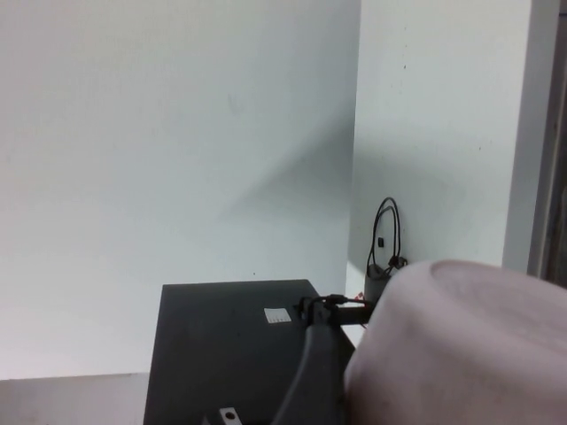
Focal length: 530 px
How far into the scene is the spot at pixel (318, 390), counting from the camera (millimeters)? 84
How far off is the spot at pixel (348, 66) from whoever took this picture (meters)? 1.221
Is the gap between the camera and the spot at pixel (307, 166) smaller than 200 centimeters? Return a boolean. true
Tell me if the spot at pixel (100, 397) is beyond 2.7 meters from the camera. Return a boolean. false
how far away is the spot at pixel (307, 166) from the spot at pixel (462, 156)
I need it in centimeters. 54.3
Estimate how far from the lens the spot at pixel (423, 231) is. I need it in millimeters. 873
